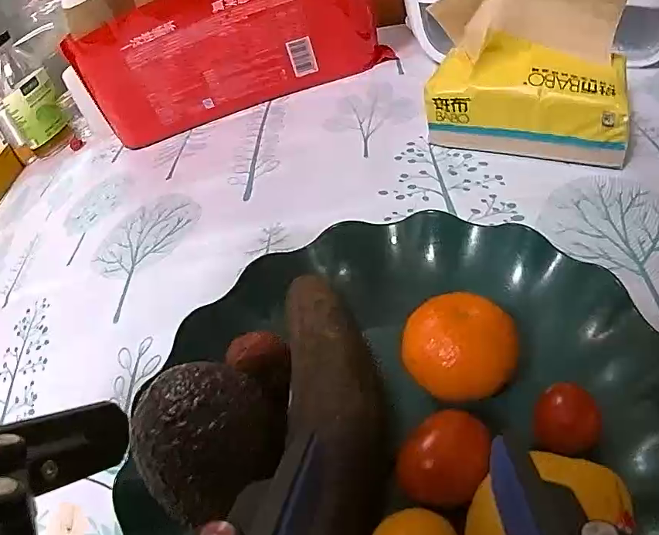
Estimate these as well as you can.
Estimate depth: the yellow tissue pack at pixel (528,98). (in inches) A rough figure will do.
10
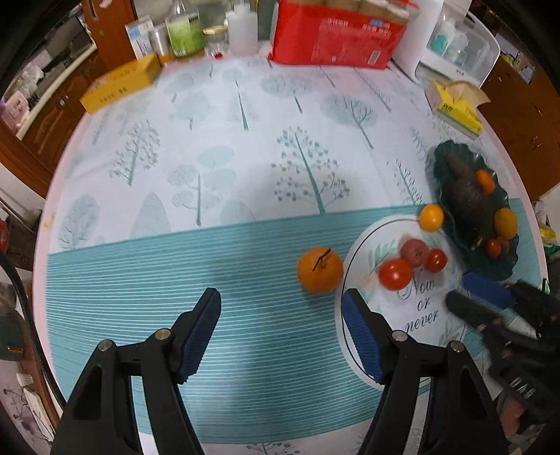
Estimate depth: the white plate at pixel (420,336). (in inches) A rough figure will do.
7
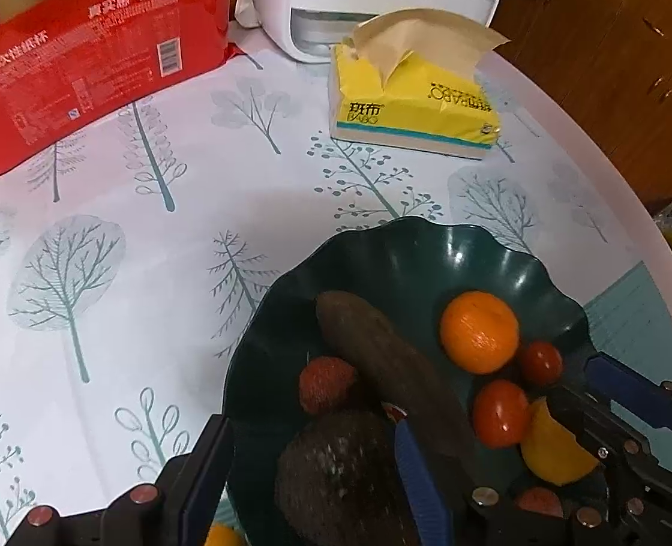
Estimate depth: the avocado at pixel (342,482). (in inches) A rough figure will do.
5
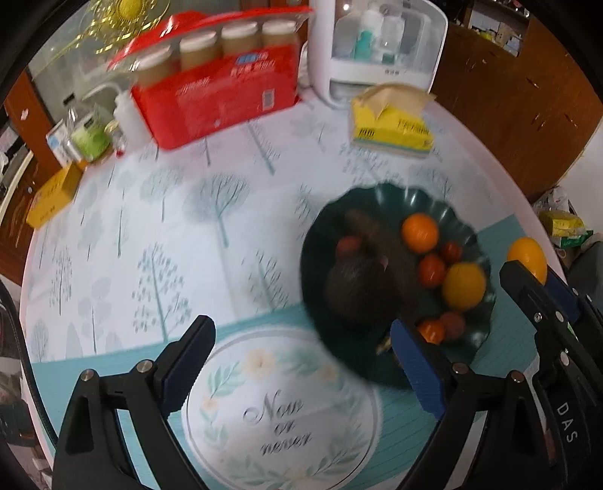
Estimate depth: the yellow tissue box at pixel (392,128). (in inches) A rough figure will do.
12
